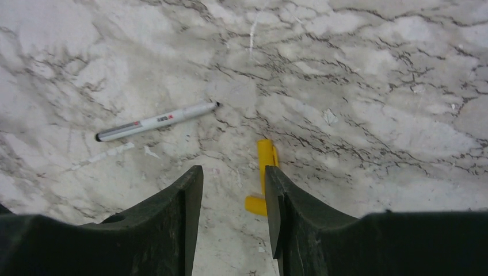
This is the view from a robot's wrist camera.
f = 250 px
The pen located at <180, 115> sideways from the fingers: how far?
For the pen located at <180, 115>: 4.5 cm to the left.
In the direction the gripper is pointing, how far off is the pen located at <180, 115>?
I'd say 6.3 cm.
